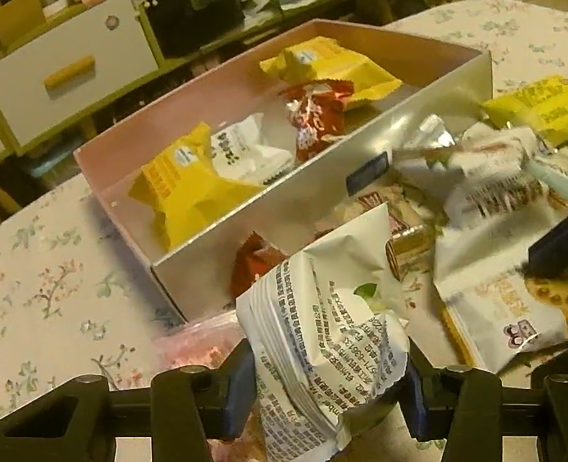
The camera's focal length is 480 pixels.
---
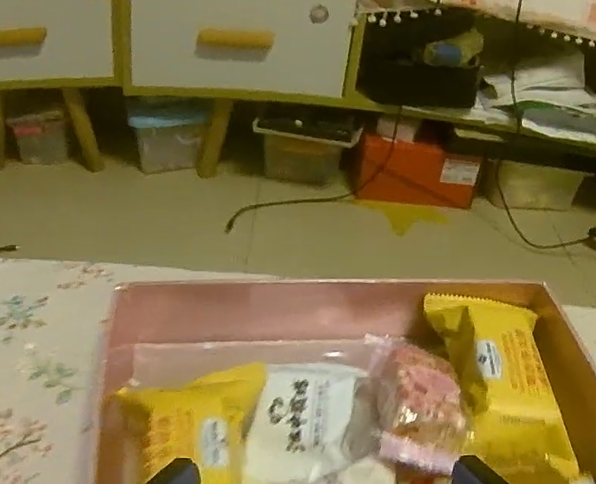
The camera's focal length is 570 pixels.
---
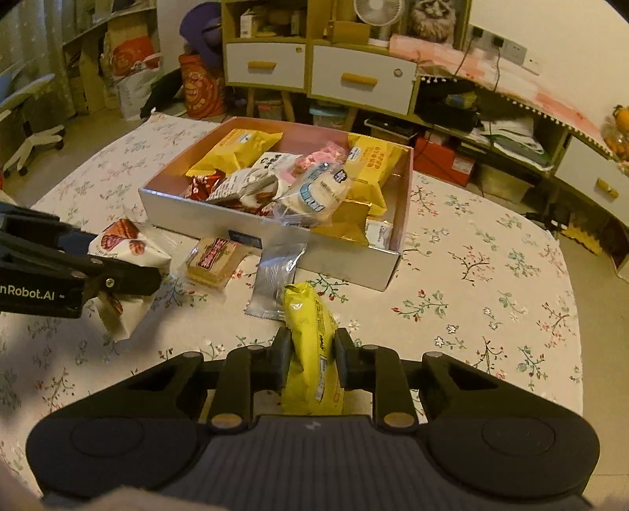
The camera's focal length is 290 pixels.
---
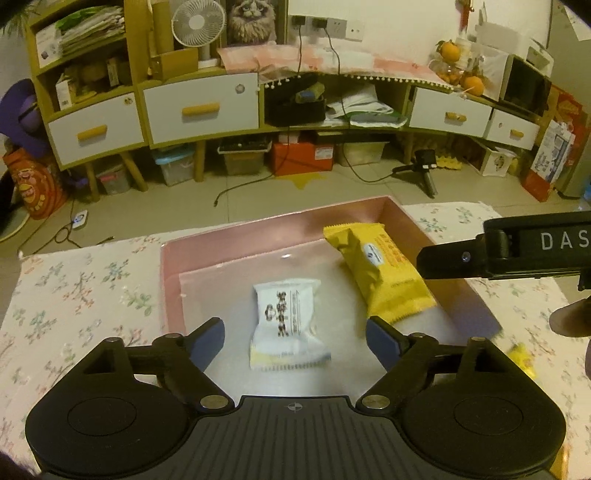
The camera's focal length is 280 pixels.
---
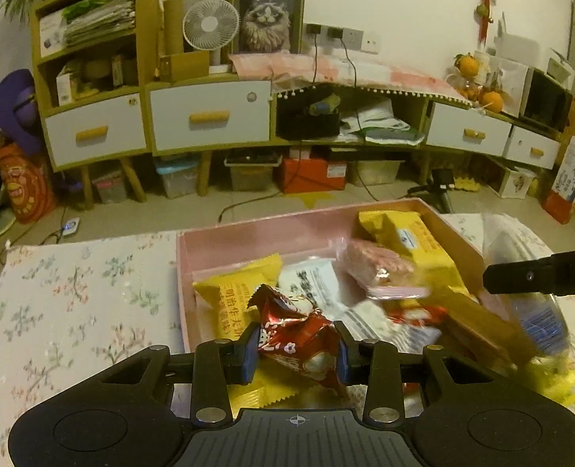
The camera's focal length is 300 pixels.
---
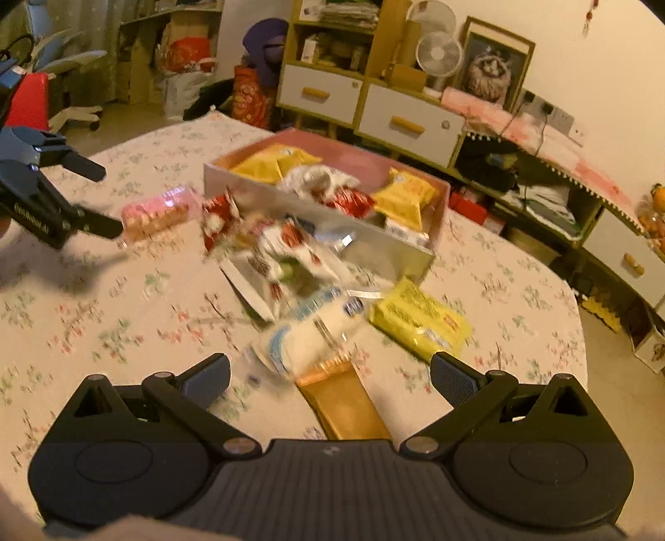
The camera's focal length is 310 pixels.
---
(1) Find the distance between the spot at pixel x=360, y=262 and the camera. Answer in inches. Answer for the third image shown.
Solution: 8.8 in
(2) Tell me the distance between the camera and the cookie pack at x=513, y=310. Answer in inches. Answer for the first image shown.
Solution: 6.9 in
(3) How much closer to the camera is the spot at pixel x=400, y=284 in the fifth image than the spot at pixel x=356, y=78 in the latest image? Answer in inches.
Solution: 30.3 in
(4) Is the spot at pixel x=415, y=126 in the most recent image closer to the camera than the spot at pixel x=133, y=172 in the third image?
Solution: no
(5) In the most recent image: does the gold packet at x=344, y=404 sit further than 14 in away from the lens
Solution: no
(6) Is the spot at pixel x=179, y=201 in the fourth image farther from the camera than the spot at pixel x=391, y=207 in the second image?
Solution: no
